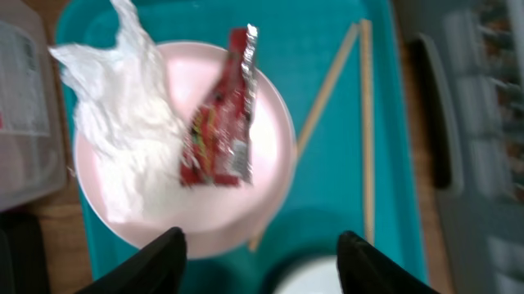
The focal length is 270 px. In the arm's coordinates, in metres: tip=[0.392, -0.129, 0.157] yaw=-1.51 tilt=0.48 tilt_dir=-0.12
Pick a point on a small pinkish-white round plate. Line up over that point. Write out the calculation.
Small pinkish-white round plate: at (230, 212)
Going straight down, the gripper lands at: (245, 186)
Offset right in the picture ≈ -0.013 m
Offset up in the picture ≈ -0.024 m
Picture right, in the arm's axes = (cos(yaw), sin(yaw)) = (cos(-1.51), sin(-1.51)) = (0.061, -0.998)
Picture up, in the arm's axes = (-sin(yaw), cos(yaw)) = (0.998, 0.061)
Move = offset right · picture right + offset up · picture up = -0.013 · (0.061, -0.998) + (-0.024) · (0.998, 0.061) = (-0.025, 0.012) m
Target = tip + move = (0.392, -0.129) + (-0.025, 0.012) = (0.367, -0.117) m
Distance to move = √((-0.025)² + 0.012²) = 0.028 m
Lined up before the move (within 0.02 m)? 0.028 ≥ 0.02, so no
